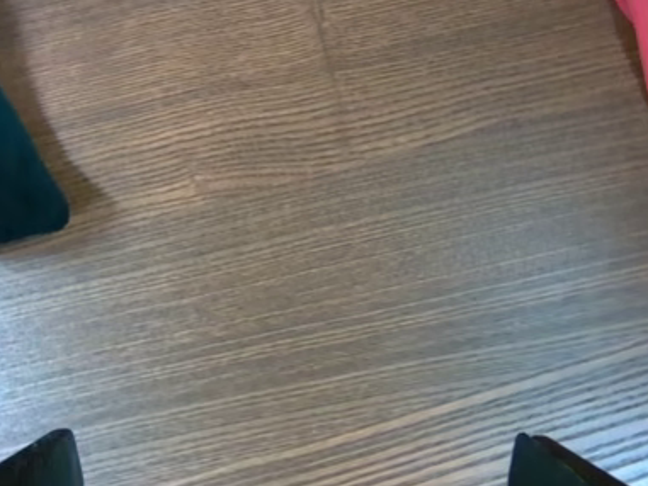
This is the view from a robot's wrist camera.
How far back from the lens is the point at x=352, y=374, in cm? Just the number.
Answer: 25
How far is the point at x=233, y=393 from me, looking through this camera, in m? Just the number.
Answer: 0.25
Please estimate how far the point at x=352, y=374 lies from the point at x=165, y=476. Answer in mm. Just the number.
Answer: 95
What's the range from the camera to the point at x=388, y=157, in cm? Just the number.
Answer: 26
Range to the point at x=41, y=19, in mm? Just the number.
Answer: 259
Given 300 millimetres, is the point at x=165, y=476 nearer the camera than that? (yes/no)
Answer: yes
